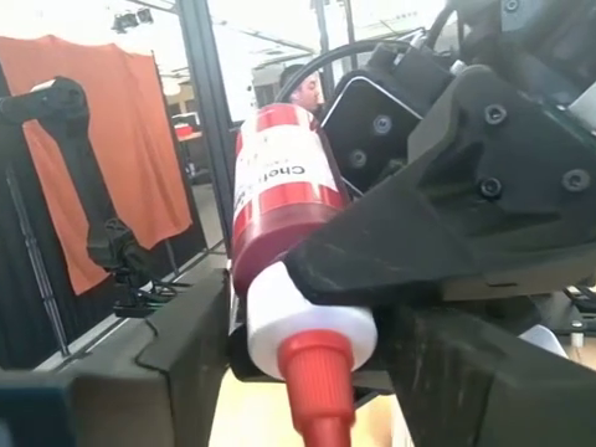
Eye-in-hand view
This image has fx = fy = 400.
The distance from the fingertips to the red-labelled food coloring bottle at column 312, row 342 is 33 millimetres.
